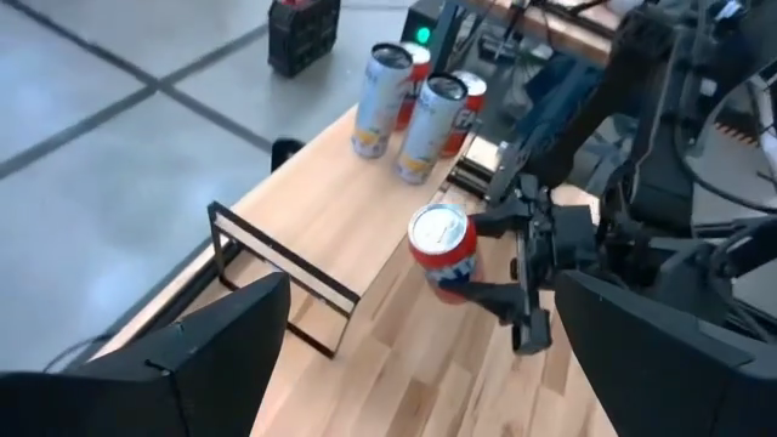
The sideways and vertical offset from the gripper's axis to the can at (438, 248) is 1.2 inches right and 3.3 inches down.
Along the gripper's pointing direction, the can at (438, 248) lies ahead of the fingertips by 8.7 inches.
